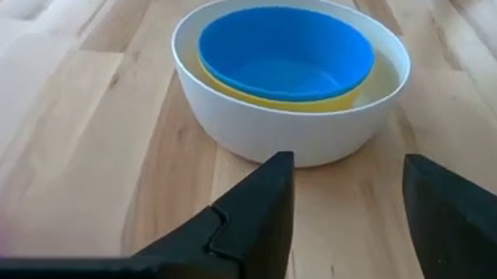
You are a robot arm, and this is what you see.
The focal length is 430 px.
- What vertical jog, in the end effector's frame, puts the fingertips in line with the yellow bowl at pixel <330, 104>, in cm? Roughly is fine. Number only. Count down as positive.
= 3
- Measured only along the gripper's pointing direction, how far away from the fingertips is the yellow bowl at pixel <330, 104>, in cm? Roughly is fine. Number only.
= 15
